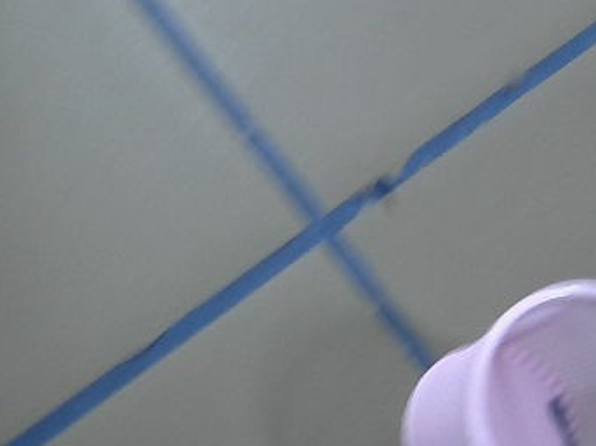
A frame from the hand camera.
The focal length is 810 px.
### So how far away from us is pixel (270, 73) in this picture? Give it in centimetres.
41.0 centimetres

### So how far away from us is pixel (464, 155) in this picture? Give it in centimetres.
41.0 centimetres

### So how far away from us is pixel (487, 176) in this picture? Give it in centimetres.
40.8 centimetres

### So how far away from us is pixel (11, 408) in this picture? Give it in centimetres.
34.2 centimetres

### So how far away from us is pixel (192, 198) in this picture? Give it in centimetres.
38.3 centimetres

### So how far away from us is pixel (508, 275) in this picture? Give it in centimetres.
39.2 centimetres

